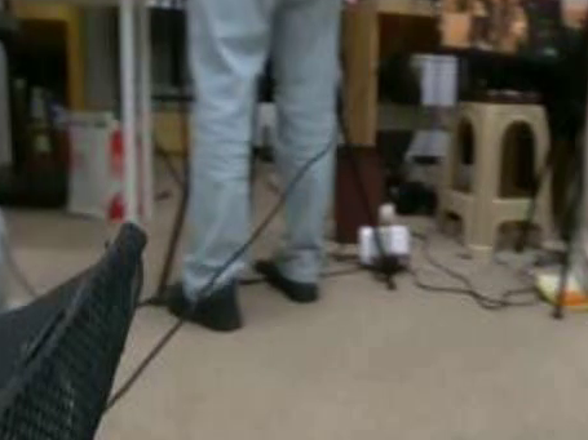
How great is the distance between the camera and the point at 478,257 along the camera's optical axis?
1.986 metres

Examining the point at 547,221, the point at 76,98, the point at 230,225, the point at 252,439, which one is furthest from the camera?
the point at 76,98

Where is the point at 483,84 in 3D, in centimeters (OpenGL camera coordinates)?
(63.8, 33.9, -205.6)

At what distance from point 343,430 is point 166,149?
8.533 feet

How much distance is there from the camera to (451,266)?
1903mm

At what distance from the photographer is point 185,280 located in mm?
1485

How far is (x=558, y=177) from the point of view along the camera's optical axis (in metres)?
2.144

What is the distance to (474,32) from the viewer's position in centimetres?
199.5

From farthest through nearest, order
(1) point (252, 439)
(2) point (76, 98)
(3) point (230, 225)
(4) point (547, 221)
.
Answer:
(2) point (76, 98) → (4) point (547, 221) → (3) point (230, 225) → (1) point (252, 439)

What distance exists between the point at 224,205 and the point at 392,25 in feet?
4.384

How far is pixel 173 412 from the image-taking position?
1.133 metres

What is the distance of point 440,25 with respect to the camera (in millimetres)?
1993

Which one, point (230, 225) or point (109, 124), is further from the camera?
point (109, 124)

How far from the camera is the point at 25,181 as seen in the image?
264.8 centimetres

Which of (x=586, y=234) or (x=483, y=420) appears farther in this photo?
(x=586, y=234)

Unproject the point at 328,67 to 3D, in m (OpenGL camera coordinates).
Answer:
(0.092, 0.278, -1.565)

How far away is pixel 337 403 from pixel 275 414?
0.119 meters

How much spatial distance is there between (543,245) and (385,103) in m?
0.948

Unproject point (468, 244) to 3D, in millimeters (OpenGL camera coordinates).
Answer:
(590, -63, -2057)

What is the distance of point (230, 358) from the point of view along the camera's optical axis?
4.364 ft

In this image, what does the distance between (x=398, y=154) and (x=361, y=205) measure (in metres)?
0.851

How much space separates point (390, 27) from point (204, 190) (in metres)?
1.353

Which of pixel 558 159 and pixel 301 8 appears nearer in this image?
pixel 301 8
